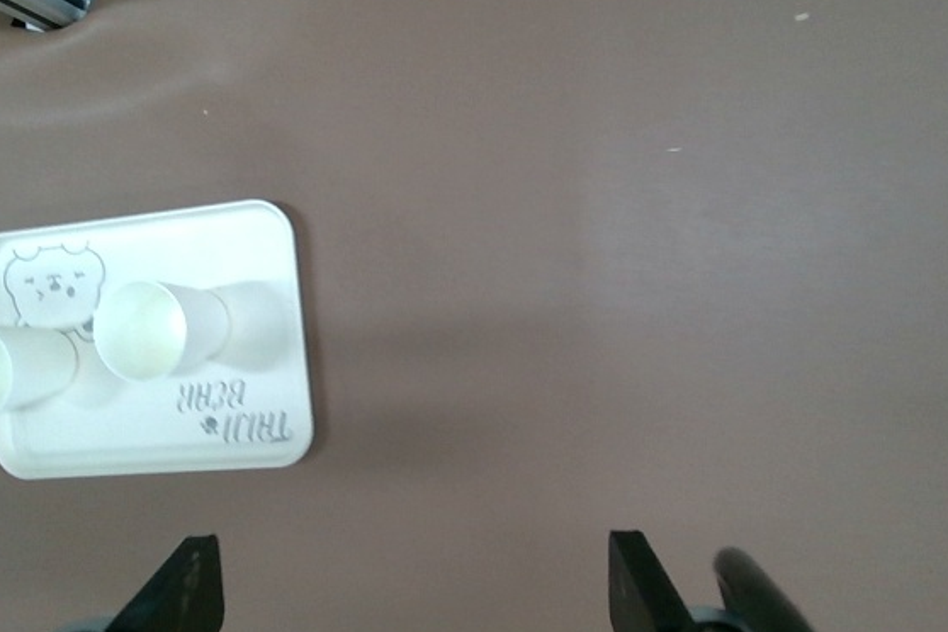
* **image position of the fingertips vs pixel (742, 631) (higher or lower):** higher
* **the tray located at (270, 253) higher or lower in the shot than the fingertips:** higher
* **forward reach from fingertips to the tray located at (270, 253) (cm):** 39
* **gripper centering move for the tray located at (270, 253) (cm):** 14 to the left; 6 up
